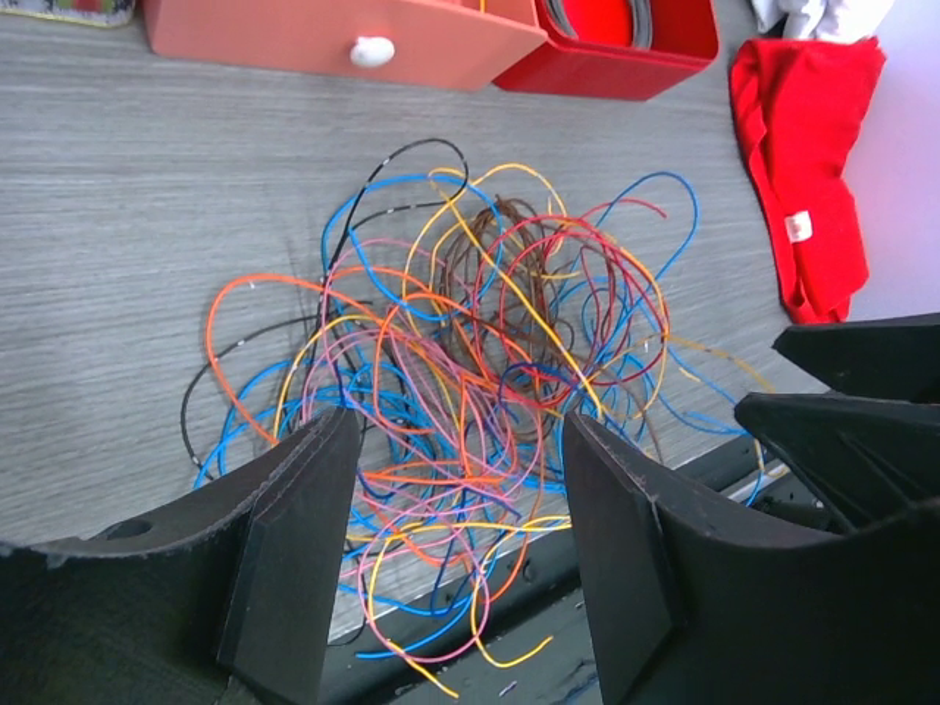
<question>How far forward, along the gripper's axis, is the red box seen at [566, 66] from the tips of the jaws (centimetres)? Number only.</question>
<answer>28.2</answer>
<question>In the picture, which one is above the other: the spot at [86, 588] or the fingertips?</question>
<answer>the fingertips</answer>
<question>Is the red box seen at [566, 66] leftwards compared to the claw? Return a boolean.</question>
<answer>false</answer>
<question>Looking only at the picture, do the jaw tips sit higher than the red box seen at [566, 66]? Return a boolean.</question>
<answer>false</answer>
